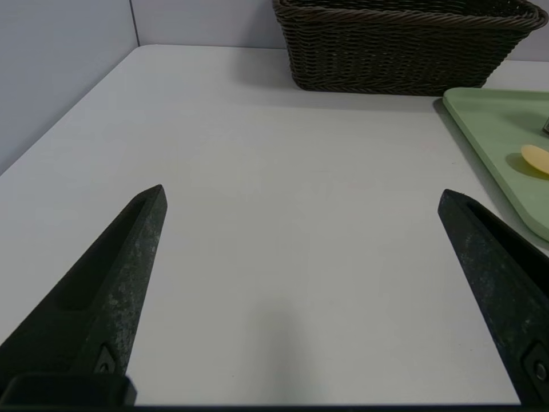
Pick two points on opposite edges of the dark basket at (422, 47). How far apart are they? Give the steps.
Physical size ≈ 24.8 cm
Edge pixels: (287, 47), (513, 47)
Size in pixels = 513 − 287 = 226 px
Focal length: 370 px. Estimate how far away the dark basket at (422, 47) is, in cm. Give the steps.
Depth = focal length × physical size ÷ size in pixels = 370 × 24.8 ÷ 226 = 40.6 cm
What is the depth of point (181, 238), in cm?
26.0
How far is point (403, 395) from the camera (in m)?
0.180
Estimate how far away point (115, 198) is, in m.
0.291
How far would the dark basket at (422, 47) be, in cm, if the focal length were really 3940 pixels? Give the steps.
Depth = focal length × physical size ÷ size in pixels = 3940 × 24.8 ÷ 226 = 432.4 cm
